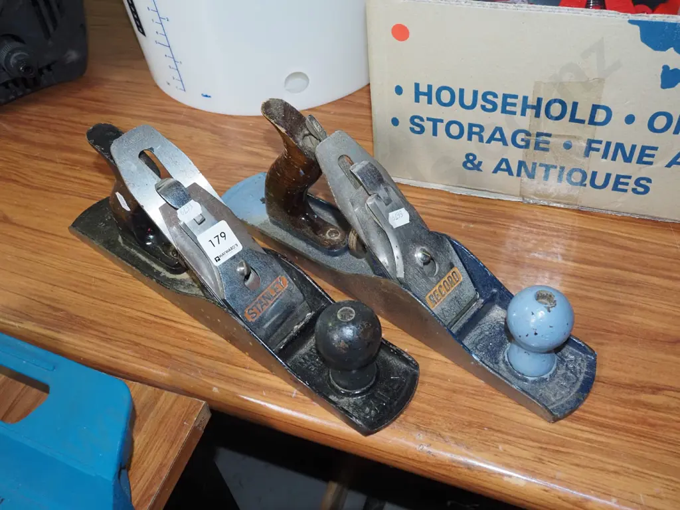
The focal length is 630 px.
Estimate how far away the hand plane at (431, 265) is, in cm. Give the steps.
Opposite edges: (269, 166), (594, 383)
Physical span ≈ 29.3 cm
Span in pixels = √((594 - 269)² + (383 - 166)²) = 391 px
Distance = focal length × physical span / span in pixels = 630 × 29.3 / 391 = 47.2 cm
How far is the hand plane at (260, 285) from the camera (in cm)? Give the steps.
Opposite edges: (86, 136), (417, 366)
Physical span ≈ 29.8 cm
Span in pixels = √((417 - 86)² + (366 - 136)²) = 403 px
Distance = focal length × physical span / span in pixels = 630 × 29.8 / 403 = 46.6 cm
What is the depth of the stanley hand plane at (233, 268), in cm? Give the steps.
Opposite edges: (86, 137), (417, 369)
Physical span ≈ 29.9 cm
Span in pixels = √((417 - 86)² + (369 - 137)²) = 404 px
Distance = focal length × physical span / span in pixels = 630 × 29.9 / 404 = 46.6 cm
